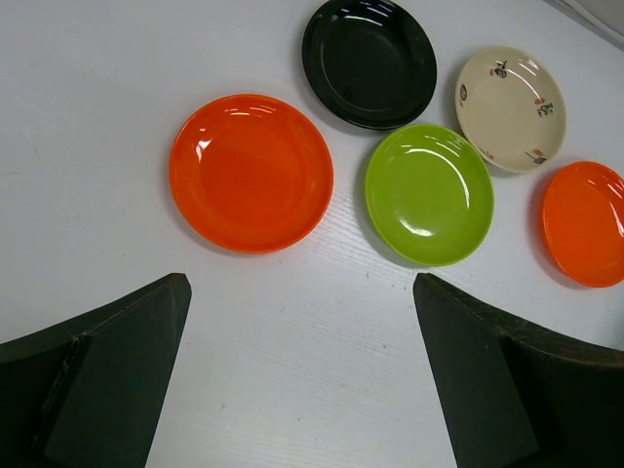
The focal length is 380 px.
- Where along the depth axis is the printed plate at (510, 106), counting from the camera?
- 17.6 inches
- Need depth of the green plate at (429, 192) from the camera.
- 16.1 inches
- Looking at this photo, what's the depth of the orange plate at (253, 172)?
- 14.2 inches
- What's the range from the camera to the spot at (346, 288)?
- 14.8 inches
- What depth does the camera see the spot at (427, 40) at?
- 16.3 inches
